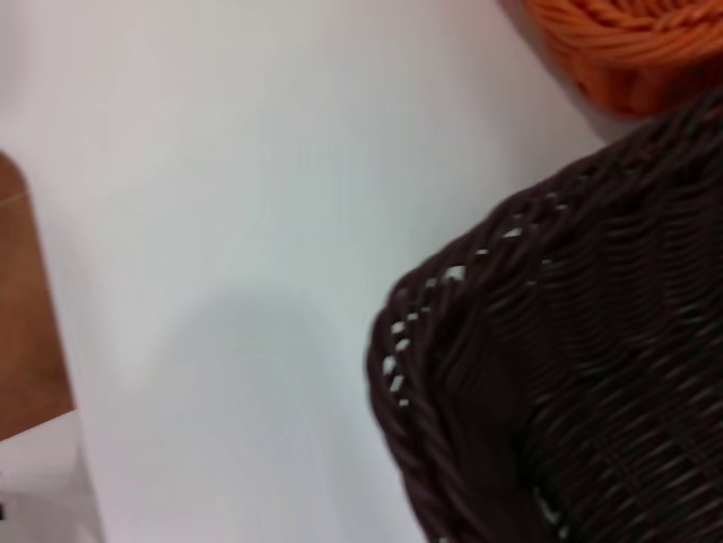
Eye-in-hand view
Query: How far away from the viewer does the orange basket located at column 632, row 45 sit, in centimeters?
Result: About 20.8 cm
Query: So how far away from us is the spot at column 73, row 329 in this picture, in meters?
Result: About 0.300 m
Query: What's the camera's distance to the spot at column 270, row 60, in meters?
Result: About 0.331 m
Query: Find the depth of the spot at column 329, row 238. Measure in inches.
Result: About 11.7 in
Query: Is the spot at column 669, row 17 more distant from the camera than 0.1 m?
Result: Yes
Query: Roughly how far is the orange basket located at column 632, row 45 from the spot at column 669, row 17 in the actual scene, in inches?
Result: About 0.6 in
